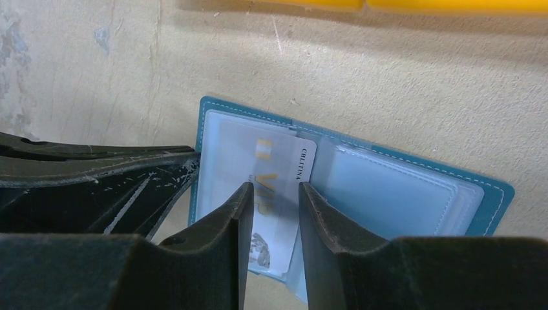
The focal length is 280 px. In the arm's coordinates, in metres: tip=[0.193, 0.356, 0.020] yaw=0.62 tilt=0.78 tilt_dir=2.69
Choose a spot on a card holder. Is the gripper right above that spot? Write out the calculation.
Card holder: at (406, 195)
Where the gripper would land: (282, 184)
Gap right in the picture ~ 0.063 m
Gap up in the picture ~ 0.002 m
Picture right, in the arm's axes = (cos(yaw), sin(yaw)) = (cos(0.62), sin(0.62)) = (0.814, 0.581)
Picture up, in the arm's axes = (-sin(yaw), cos(yaw)) = (-0.581, 0.814)
Move = gap right * picture right + gap up * picture up = 0.063 * (0.814, 0.581) + 0.002 * (-0.581, 0.814) = (0.050, 0.038) m
Target = tip + move = (0.193, 0.356) + (0.050, 0.038) = (0.243, 0.394) m
Distance to move = sqrt(0.050**2 + 0.038**2) = 0.063 m
Lined up (within 0.02 m)? 0.063 >= 0.02, so no
